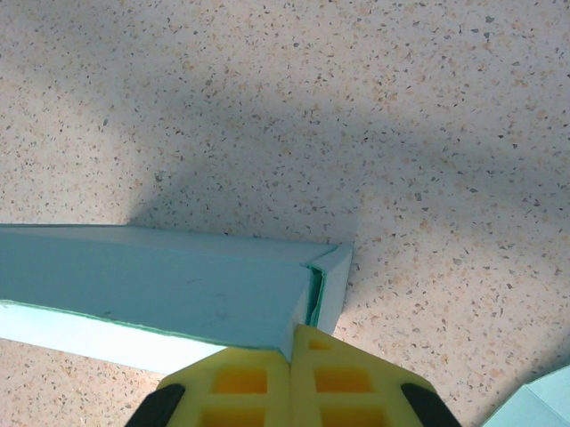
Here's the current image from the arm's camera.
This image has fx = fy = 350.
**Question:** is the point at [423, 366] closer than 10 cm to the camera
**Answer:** No.

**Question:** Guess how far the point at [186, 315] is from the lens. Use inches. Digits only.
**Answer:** 3.2

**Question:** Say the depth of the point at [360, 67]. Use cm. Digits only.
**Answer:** 20.8

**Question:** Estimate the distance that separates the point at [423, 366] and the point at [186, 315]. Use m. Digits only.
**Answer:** 0.155

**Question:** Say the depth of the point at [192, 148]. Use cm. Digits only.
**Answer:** 23.3

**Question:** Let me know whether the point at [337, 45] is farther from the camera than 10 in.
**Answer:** No.

